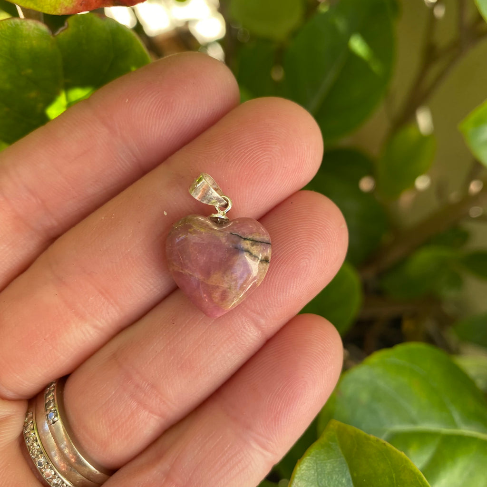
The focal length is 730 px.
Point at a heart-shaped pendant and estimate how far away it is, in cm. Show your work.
Pixel: (217, 253)
Edges: (206, 174), (224, 312)
Apparent span = √((224 - 206)² + (312 - 174)²) = 139 px
Real span ≈ 2.3 cm
Distance = focal length × real span / apparent span = 730 × 2.3 / 139 = 12.1 cm
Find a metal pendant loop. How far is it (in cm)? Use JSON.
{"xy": [208, 191], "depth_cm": 12.0}
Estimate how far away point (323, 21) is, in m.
0.149
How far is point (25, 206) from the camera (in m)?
0.128
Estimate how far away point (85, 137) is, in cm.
12.7
